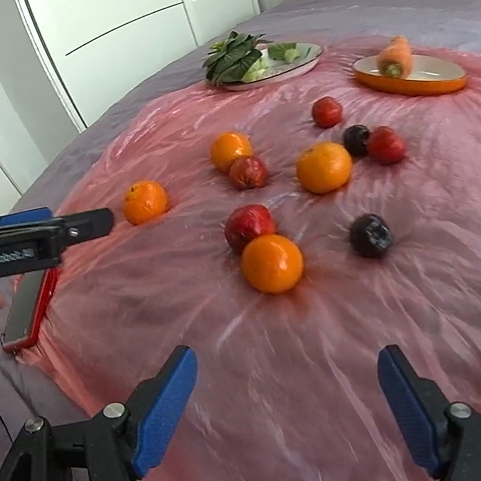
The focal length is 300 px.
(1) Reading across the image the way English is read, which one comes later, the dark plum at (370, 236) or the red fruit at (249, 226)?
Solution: The dark plum
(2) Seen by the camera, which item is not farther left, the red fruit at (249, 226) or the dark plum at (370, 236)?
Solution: The dark plum
